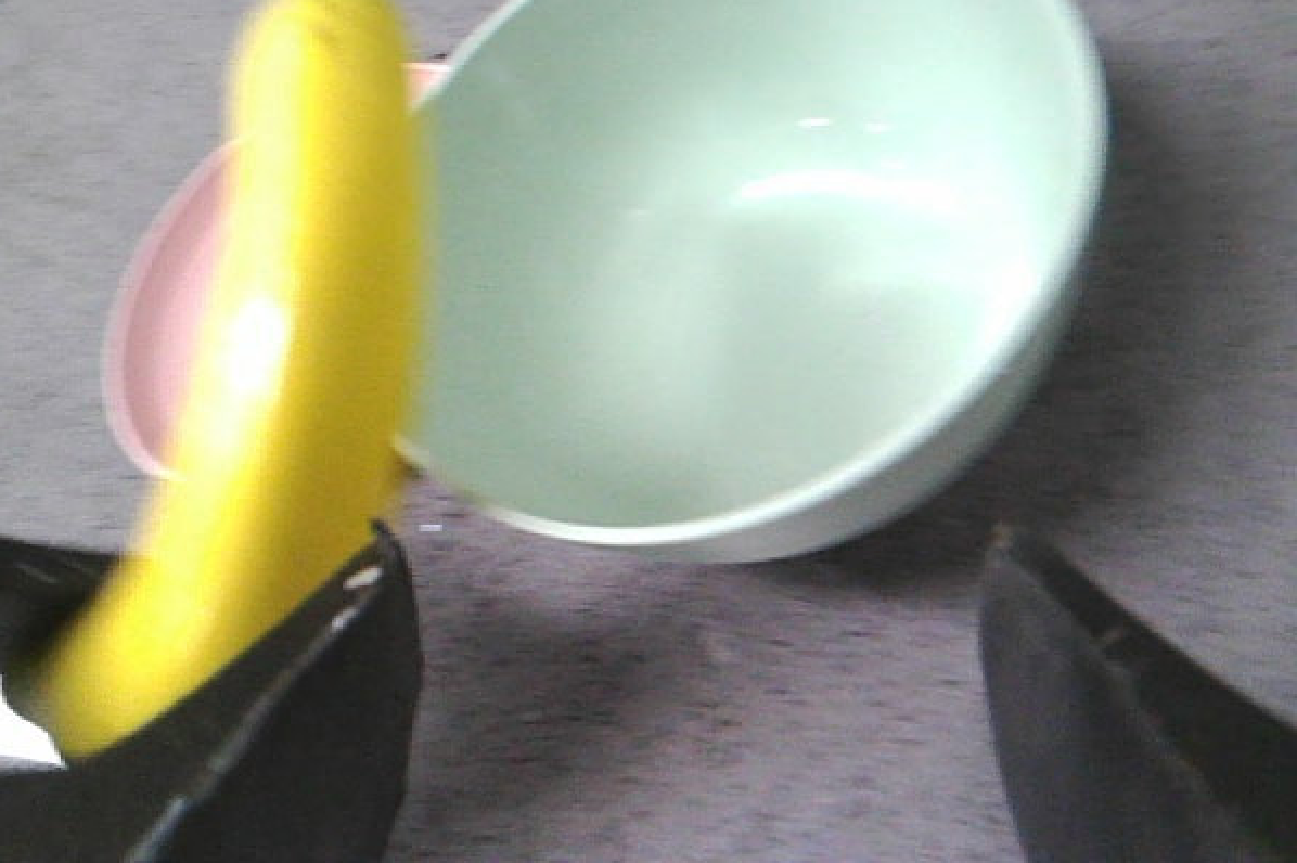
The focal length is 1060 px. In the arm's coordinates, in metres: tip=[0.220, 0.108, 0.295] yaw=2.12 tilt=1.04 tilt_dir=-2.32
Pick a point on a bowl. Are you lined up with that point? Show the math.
Bowl: pixel (766, 189)
Going straight down, the gripper lands at: (1008, 854)
Error right in the picture ≈ -0.034 m
Error up in the picture ≈ 0.200 m
Picture right, in the arm's axes = (cos(yaw), sin(yaw)) = (cos(2.12), sin(2.12)) = (-0.522, 0.853)
Picture up, in the arm's axes = (-sin(yaw), cos(yaw)) = (-0.853, -0.522)
Move = error right * picture right + error up * picture up = -0.034 * (-0.522, 0.853) + 0.200 * (-0.853, -0.522) = (-0.153, -0.133) m
Target = tip + move = (0.220, 0.108) + (-0.153, -0.133) = (0.067, -0.025) m
Length of the move = sqrt((-0.153)^2 + (-0.133)^2) = 0.203 m
Lined up (within 0.02 m)? 0.203 >= 0.02, so no
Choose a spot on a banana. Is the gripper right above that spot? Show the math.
Banana: pixel (293, 413)
Going straight down, the gripper lands at: (1008, 854)
Error right in the picture ≈ -0.086 m
Error up in the picture ≈ 0.059 m
Picture right, in the arm's axes = (cos(yaw), sin(yaw)) = (cos(2.12), sin(2.12)) = (-0.522, 0.853)
Picture up, in the arm's axes = (-sin(yaw), cos(yaw)) = (-0.853, -0.522)
Move = error right * picture right + error up * picture up = -0.086 * (-0.522, 0.853) + 0.059 * (-0.853, -0.522) = (-0.005, -0.104) m
Target = tip + move = (0.220, 0.108) + (-0.005, -0.104) = (0.215, 0.004) m
Length of the move = sqrt((-0.005)^2 + (-0.104)^2) = 0.104 m
Lined up (within 0.02 m)? 0.104 >= 0.02, so no
